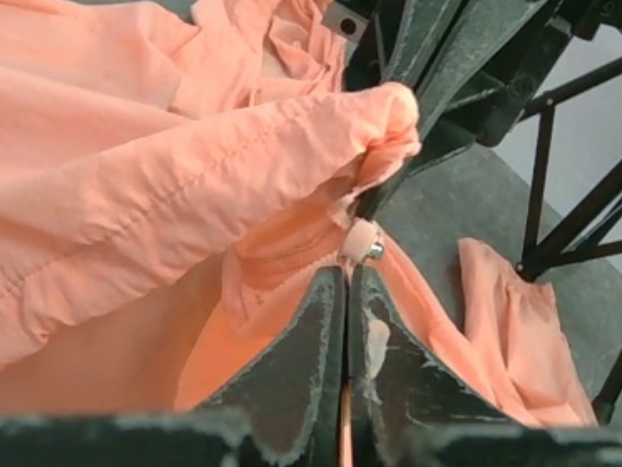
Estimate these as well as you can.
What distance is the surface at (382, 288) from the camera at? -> 13.1 centimeters
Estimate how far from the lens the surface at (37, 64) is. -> 47.1 centimeters
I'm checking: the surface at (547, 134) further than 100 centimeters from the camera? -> No
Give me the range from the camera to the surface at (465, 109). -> 23.8 centimeters
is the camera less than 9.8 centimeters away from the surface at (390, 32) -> No
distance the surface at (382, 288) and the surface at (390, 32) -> 11.6 centimeters
